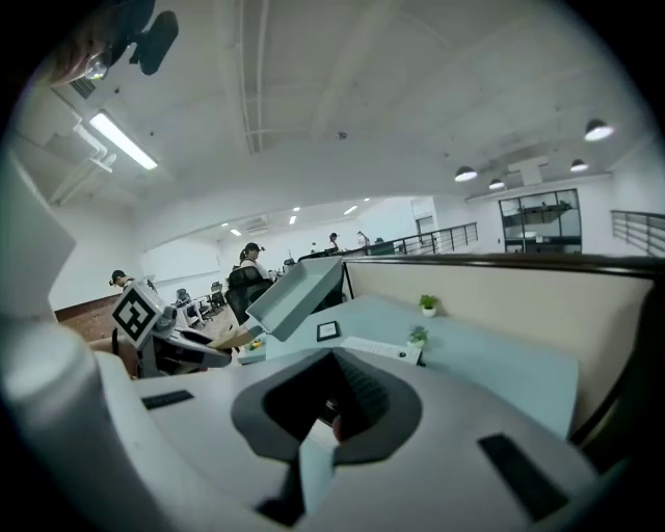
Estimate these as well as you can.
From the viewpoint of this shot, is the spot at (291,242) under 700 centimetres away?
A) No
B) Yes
B) Yes

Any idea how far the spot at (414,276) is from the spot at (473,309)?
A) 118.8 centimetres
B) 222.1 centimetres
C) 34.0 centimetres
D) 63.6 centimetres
C) 34.0 centimetres

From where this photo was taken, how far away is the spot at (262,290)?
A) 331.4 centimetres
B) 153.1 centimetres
B) 153.1 centimetres

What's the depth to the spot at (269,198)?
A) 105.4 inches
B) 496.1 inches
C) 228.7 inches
A) 105.4 inches

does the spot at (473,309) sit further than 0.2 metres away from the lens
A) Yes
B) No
A) Yes

